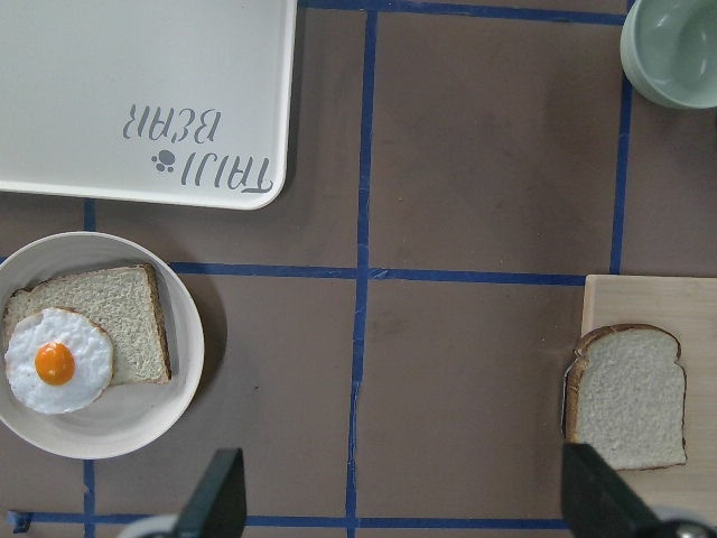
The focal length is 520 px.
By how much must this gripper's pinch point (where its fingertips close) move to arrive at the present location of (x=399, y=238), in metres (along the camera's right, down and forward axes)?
(0.024, -0.086, 0.318)

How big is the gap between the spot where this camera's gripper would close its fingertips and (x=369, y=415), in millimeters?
339

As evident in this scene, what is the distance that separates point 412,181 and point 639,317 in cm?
24.6

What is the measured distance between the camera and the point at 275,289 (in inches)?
18.77

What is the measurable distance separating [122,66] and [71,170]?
0.10m

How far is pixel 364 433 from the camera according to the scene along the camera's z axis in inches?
19.30

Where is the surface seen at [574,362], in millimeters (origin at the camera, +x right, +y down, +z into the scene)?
(199, 87, 487)

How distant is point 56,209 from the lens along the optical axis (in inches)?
18.23

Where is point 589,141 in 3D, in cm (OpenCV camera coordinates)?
(21.0, -11.7, 47.8)

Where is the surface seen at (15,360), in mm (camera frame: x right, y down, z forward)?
(-297, 79, 446)

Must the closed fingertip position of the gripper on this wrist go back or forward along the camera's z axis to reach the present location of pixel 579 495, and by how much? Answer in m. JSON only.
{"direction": "back", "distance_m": 0.027}

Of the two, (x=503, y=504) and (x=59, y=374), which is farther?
(x=503, y=504)

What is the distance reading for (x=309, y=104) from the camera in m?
0.47

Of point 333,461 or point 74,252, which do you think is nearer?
point 74,252

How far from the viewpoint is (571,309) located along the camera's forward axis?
49.1 cm

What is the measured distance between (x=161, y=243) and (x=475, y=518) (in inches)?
15.46

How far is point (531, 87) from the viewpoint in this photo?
0.47 meters

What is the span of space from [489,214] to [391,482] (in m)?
0.27

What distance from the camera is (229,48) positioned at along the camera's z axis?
1.501 ft

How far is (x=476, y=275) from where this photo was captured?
48.3 centimetres

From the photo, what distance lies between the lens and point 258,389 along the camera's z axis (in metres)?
0.48

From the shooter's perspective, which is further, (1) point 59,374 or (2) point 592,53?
(2) point 592,53

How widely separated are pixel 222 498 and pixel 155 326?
0.36 meters

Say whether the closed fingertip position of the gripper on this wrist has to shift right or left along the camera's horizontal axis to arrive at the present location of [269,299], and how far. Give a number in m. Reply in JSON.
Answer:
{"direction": "left", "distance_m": 0.095}

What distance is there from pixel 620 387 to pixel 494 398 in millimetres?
112
